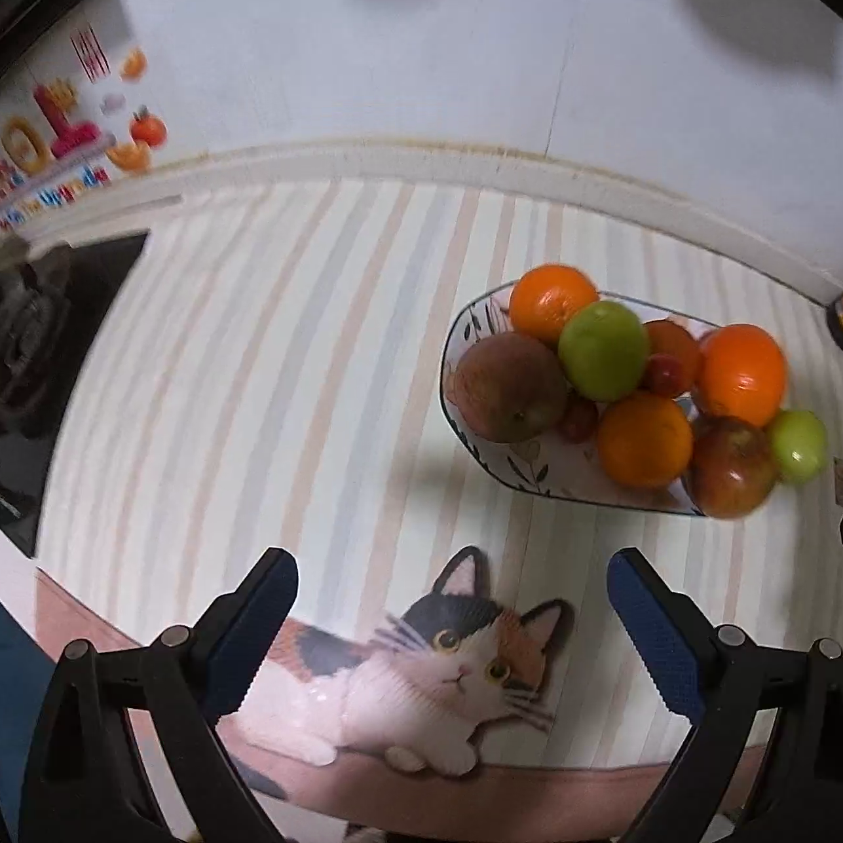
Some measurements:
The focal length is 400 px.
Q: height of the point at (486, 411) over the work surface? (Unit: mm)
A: 54
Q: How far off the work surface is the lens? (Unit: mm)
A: 256
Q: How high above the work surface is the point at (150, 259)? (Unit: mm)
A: 0
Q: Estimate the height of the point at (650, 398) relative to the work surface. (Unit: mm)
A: 54
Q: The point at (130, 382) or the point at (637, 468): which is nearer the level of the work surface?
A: point at (130, 382)
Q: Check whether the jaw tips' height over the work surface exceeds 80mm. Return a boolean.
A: true
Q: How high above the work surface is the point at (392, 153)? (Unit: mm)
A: 36
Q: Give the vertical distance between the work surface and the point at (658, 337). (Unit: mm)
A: 57
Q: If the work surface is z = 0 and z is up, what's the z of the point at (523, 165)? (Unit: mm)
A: 38
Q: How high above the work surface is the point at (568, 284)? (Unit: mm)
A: 61
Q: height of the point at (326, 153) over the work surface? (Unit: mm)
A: 37
